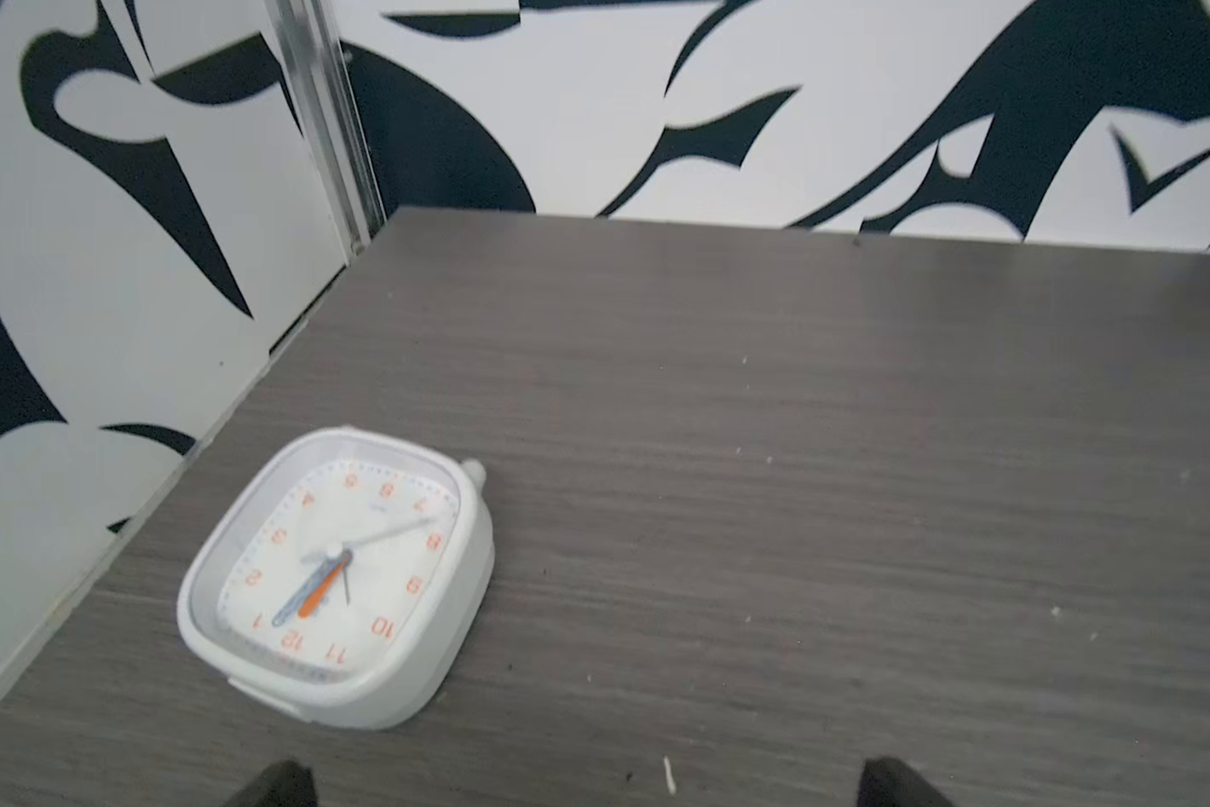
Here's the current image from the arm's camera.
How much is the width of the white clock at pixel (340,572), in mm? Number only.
98
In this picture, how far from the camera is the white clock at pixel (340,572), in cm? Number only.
19.8
